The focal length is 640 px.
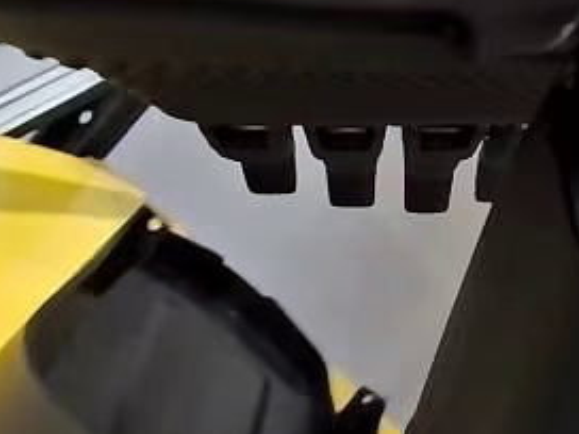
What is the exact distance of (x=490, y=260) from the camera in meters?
0.070

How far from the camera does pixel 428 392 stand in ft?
0.280

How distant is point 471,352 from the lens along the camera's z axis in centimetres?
7.2

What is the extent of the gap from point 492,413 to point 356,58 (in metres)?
0.040

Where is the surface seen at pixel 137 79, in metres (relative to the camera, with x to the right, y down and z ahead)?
(-0.017, -0.016, 0.081)

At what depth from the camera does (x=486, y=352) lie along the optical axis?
6.8 cm

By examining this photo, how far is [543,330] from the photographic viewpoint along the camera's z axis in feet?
0.198

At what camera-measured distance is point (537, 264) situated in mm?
62

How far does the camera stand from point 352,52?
0.210ft

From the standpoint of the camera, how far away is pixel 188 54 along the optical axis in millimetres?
69

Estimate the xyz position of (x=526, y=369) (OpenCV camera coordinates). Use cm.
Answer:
(2.4, 1.6, 6.2)

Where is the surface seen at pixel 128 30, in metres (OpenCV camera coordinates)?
(-0.014, -0.017, 0.064)

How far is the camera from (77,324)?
19.2 cm

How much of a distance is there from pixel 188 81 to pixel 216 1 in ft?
0.083
